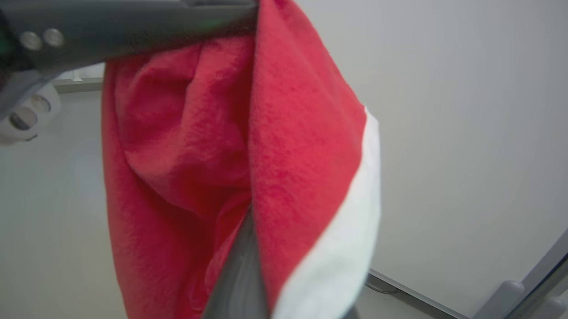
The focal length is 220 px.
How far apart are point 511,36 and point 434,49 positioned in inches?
4.71

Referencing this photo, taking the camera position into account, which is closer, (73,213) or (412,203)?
(412,203)

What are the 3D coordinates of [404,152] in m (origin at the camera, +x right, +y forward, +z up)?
(0.276, 0.507, 0.017)

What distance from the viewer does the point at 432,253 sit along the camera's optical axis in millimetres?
553

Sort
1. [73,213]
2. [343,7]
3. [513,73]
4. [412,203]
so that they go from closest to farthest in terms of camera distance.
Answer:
[513,73] → [343,7] → [412,203] → [73,213]

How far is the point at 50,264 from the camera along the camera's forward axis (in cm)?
56.6

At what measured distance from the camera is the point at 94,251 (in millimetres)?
627

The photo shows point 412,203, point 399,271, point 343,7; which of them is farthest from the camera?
point 399,271

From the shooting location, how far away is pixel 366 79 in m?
0.495

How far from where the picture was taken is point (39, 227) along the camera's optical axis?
2.158 ft

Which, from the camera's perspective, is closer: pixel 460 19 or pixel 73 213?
pixel 460 19

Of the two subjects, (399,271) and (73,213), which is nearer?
(399,271)

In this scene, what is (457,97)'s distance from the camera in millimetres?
426

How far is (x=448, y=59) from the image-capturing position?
1.356 feet

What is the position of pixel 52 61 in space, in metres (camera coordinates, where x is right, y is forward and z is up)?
(-0.085, 0.075, 0.036)

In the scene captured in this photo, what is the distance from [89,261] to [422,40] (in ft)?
3.238

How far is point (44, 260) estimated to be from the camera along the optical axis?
0.571 m

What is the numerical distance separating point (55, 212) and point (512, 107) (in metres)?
1.280

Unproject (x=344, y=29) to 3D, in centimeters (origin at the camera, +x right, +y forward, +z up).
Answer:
(13.3, 48.3, 28.9)

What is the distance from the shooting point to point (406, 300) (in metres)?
0.656

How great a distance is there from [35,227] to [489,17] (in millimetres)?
1271

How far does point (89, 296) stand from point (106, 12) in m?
0.728

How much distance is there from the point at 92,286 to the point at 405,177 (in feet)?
2.726
